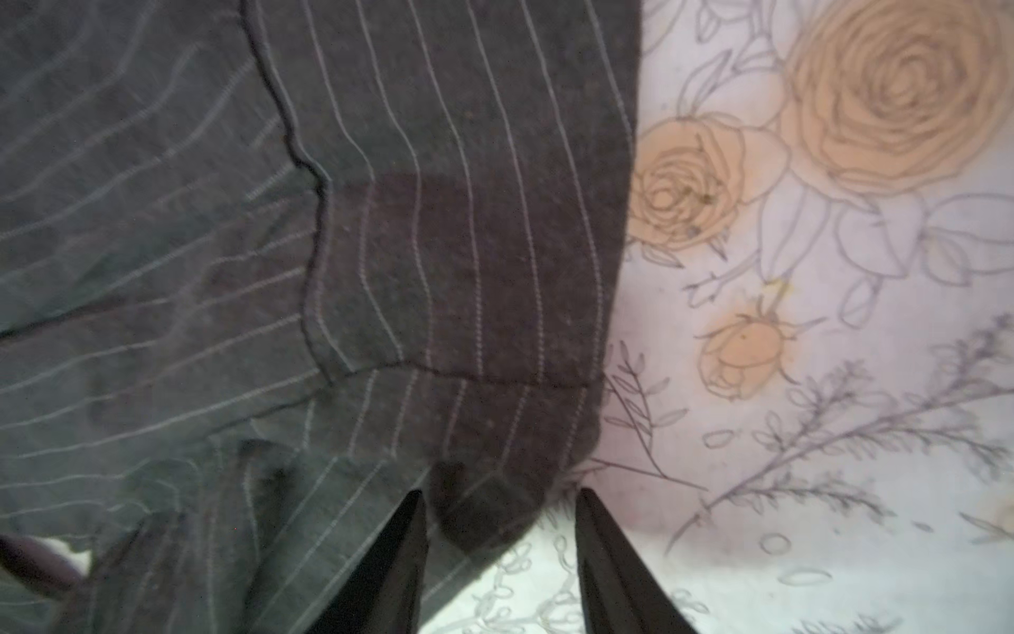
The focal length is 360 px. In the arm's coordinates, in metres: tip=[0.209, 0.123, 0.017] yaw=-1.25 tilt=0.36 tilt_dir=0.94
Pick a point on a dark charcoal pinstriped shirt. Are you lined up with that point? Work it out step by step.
Dark charcoal pinstriped shirt: pixel (315, 194)
Where the gripper would land: (497, 511)
Gap right in the image ≈ -0.044 m
Gap up in the image ≈ 0.077 m
Image right, in the arm's axes = (cos(yaw), sin(yaw)) = (cos(-1.25), sin(-1.25)) = (0.315, -0.949)
Image up, in the arm's axes = (-sin(yaw), cos(yaw)) = (0.949, 0.315)
Move = gap right × image right + gap up × image up = -0.044 × (0.315, -0.949) + 0.077 × (0.949, 0.315) = (0.059, 0.066) m
New position = tip + move = (0.209, 0.123) + (0.059, 0.066) = (0.268, 0.189) m
Distance to move = √(0.059² + 0.066²) = 0.089 m
Lined up (within 0.02 m)? 0.089 ≥ 0.02, so no
